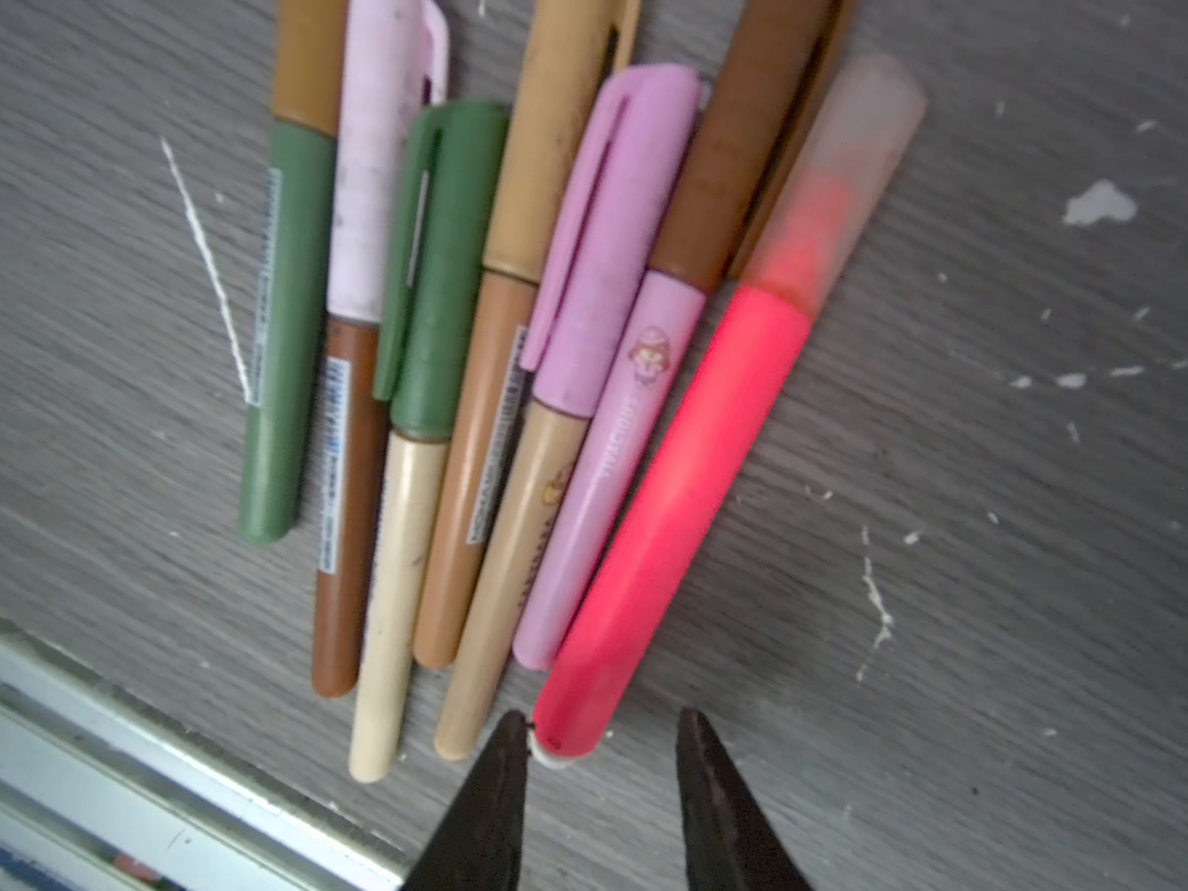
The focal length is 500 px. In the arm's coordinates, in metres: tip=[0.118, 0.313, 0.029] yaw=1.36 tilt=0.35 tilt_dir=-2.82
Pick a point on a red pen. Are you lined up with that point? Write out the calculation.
Red pen: at (868, 122)
Spot straight below the gripper: (608, 712)
Error right in the picture ≈ 0.043 m
Error up in the picture ≈ 0.103 m
Picture right, in the arm's axes = (cos(yaw), sin(yaw)) = (cos(1.36), sin(1.36)) = (0.209, 0.978)
Picture up, in the arm's axes = (-sin(yaw), cos(yaw)) = (-0.978, 0.209)
Move = error right × picture right + error up × picture up = 0.043 × (0.209, 0.978) + 0.103 × (-0.978, 0.209) = (-0.092, 0.064) m
Target = tip + move = (0.118, 0.313) + (-0.092, 0.064) = (0.026, 0.377) m
Length of the move = √((-0.092)² + 0.064²) = 0.112 m
Lined up (within 0.02 m)? 0.112 ≥ 0.02, so no
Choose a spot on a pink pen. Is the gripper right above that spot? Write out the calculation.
Pink pen: at (645, 109)
Spot straight below the gripper: (608, 712)
Error right in the picture ≈ 0.006 m
Error up in the picture ≈ 0.105 m
Picture right, in the arm's axes = (cos(yaw), sin(yaw)) = (cos(1.36), sin(1.36)) = (0.209, 0.978)
Picture up, in the arm's axes = (-sin(yaw), cos(yaw)) = (-0.978, 0.209)
Move = error right × picture right + error up × picture up = 0.006 × (0.209, 0.978) + 0.105 × (-0.978, 0.209) = (-0.101, 0.028) m
Target = tip + move = (0.118, 0.313) + (-0.101, 0.028) = (0.017, 0.341) m
Length of the move = √((-0.101)² + 0.028²) = 0.105 m
Lined up (within 0.02 m)? 0.105 ≥ 0.02, so no
